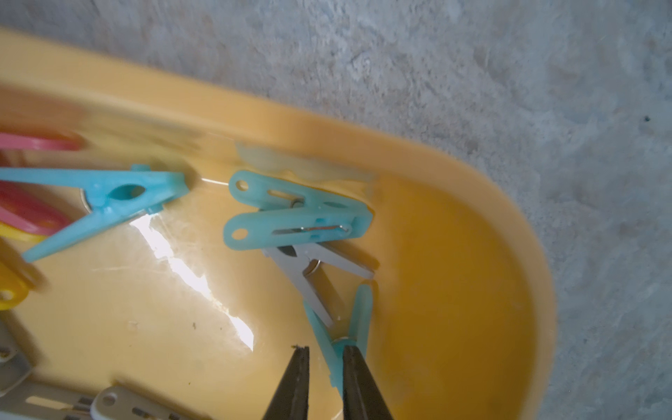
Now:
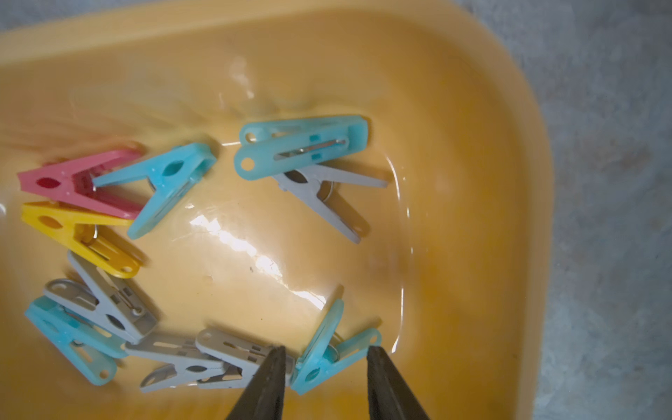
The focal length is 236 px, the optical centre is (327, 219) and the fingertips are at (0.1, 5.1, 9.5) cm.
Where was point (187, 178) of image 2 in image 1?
[144, 208]
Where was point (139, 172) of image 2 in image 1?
[73, 180]
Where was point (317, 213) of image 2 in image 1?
[295, 287]
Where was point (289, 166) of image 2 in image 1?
[284, 241]
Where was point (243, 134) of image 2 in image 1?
[235, 180]
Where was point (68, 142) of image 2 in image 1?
out of view
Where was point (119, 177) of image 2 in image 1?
[38, 178]
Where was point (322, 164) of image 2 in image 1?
[317, 243]
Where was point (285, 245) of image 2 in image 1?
[246, 307]
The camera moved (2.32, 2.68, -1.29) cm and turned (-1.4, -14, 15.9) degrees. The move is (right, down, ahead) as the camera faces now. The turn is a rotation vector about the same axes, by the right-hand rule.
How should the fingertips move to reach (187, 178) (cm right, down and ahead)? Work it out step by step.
In image 1: (144, 208)
Lens distortion: small
Without the rotation = (144, 208) rotated by (1.4, 14, -15.9) degrees = (225, 241)
Parallax in y = 241 − 178 = 63 px
Pixels from centre = 241 − 219 = 22 px
Depth = (focal length × move down − pixels from centre × move ahead) / parallax = (236 × 2.68 − 22 × (-1.29)) / 63 = (632.48 − (-28.38)) / 63 = 660.86 / 63 = 10.5 cm
Right of the camera = (x − centre x) × depth / focal length = (187 − 327) × 10.5 / 236 = -6.2 cm
Down from the camera = (y − centre y) × depth / focal length = (178 − 219) × 10.5 / 236 = -1.8 cm
From the fingertips = (right, down, depth) − fingertips = (-6.2, -1.8, 10.5) − (0.1, 5.1, 9.5) = (-6.3, -6.9, 1.0) cm
Between the fingers? no
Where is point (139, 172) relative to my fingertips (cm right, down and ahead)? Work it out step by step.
In image 1: (73, 180)
Lens distortion: small
Without the rotation = (73, 180) rotated by (1.4, 14, -15.9) degrees = (171, 233)
Parallax in y = 233 − 172 = 61 px
Pixels from centre = 233 − 219 = 14 px
Depth = (focal length × move down − pixels from centre × move ahead) / parallax = (236 × 2.68 − 14 × (-1.29)) / 61 = (632.48 − (-18.06)) / 61 = 650.54 / 61 = 10.7 cm
Right of the camera = (x − centre x) × depth / focal length = (139 − 327) × 10.7 / 236 = -8.5 cm
Down from the camera = (y − centre y) × depth / focal length = (172 − 219) × 10.7 / 236 = -2.1 cm
From the fingertips = (right, down, depth) − fingertips = (-8.5, -2.1, 10.7) − (0.1, 5.1, 9.5) = (-8.6, -7.2, 1.2) cm
Between the fingers? no
